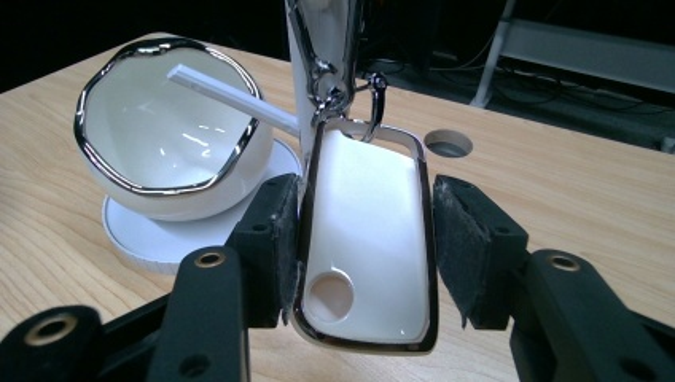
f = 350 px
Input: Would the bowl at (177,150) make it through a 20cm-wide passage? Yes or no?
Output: Yes
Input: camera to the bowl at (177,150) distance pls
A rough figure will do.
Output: 30cm
